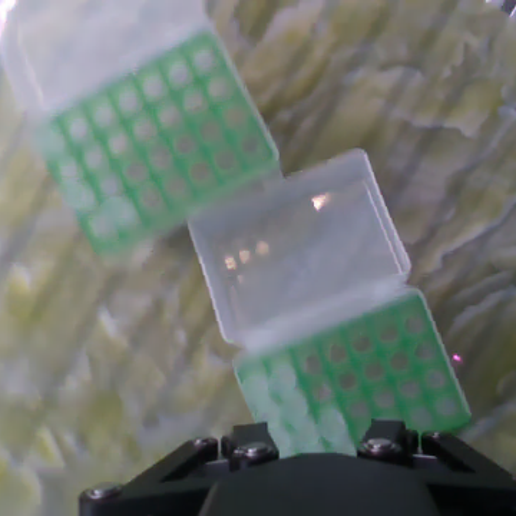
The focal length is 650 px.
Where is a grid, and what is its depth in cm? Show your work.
Location: (161, 144)
Endpoints: (65, 197), (248, 96)
Apparent size = √((248 − 65)² + (197 − 96)²) = 209 px
Real size ≈ 12.3 cm
Depth = focal length × real size ÷ apparent size = 650 × 12.3 ÷ 209 = 38.3 cm
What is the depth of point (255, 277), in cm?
51.7
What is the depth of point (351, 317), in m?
0.398
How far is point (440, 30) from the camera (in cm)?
51.1
